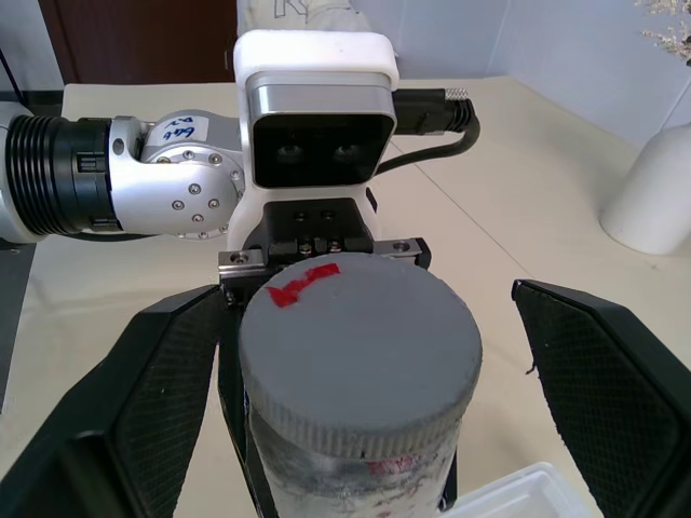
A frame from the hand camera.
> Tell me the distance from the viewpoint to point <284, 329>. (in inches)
I'd estimate 3 inches.
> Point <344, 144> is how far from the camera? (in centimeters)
Roughly 13 centimeters.
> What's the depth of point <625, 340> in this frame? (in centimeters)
7 centimeters.
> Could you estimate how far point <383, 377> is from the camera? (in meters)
Roughly 0.07 meters from the viewpoint.
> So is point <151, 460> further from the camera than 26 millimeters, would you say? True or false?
True.
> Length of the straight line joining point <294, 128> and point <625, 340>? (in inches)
It's about 4 inches.
